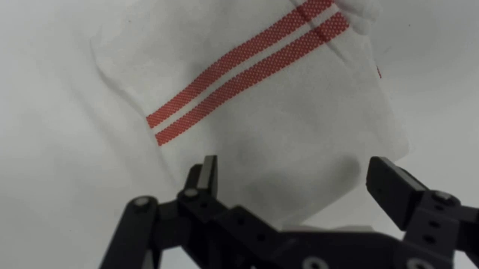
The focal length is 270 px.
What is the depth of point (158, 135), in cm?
20.7
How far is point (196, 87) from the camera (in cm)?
19.1
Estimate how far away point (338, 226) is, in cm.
23.6
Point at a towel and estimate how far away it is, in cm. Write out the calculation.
Position in the image: (245, 75)
Edge pixels: (139, 113), (392, 113)
Span in the image = 392 - 139 = 253 px
True span ≈ 18.0 cm
Distance from the camera = focal length * true span / span in the image = 270 * 18.0 / 253 = 19.2 cm
